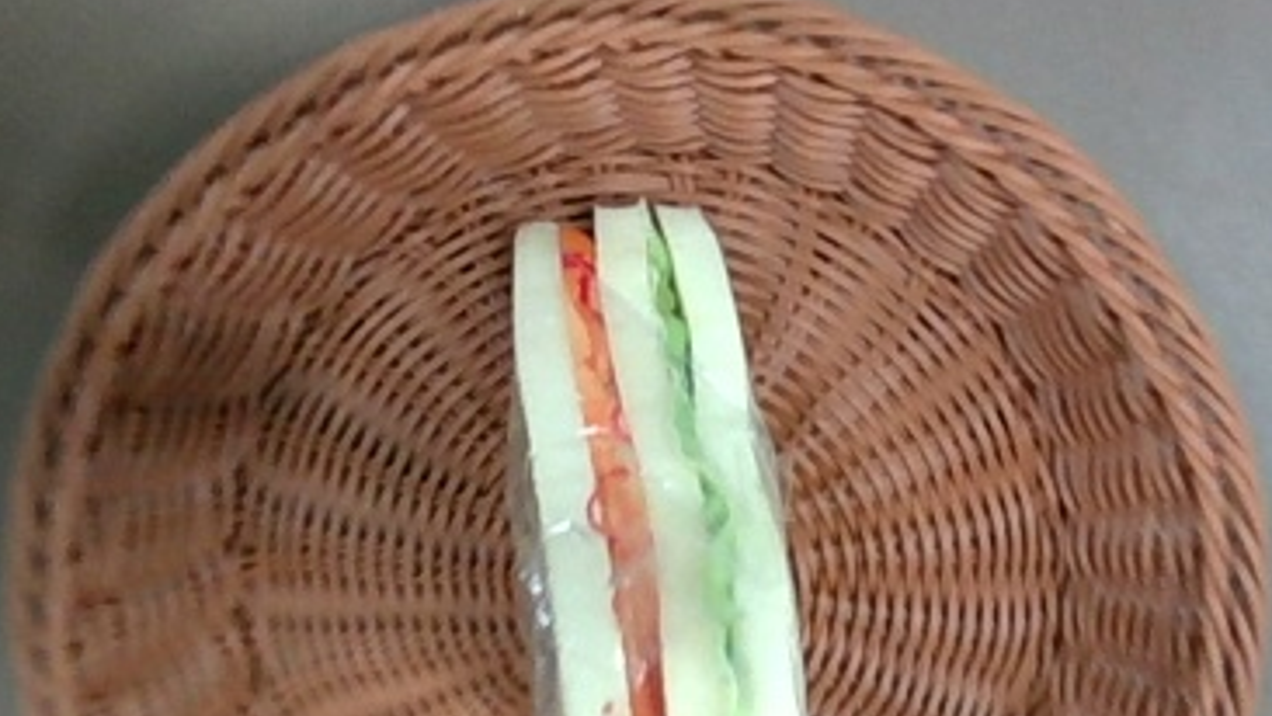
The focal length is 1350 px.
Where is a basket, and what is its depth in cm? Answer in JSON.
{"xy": [269, 578], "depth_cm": 35.2}
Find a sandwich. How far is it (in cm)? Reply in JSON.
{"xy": [651, 578], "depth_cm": 26.2}
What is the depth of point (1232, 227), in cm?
35.8
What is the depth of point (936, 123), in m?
0.29
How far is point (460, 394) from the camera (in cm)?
34.2
